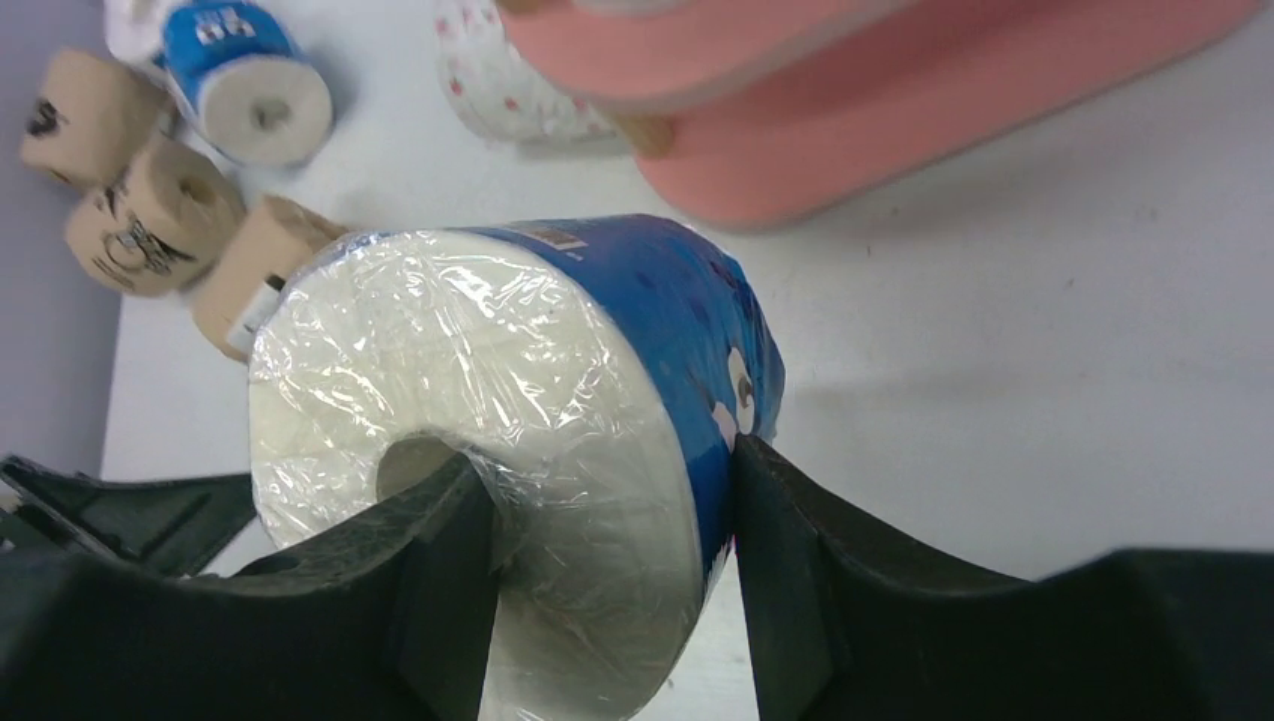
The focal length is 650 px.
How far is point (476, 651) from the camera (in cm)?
11.2
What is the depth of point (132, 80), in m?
0.646
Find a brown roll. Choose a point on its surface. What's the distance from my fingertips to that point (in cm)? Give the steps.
Where the fingertips would meet: at (618, 440), depth ~ 14.9 cm
Brown roll: at (284, 233), depth ~ 48.9 cm
Forward = object depth - fingertip depth = 48.9 - 14.9 = 34.0 cm
Right of the fingertips ~ -25.9 cm
Down from the fingertips ~ -11.3 cm
Straight-line distance = sqrt(forward**2 + right**2 + down**2) = sqrt(34.0**2 + (-25.9)**2 + (-11.3)**2) = 44.2 cm
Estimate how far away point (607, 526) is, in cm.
11.6
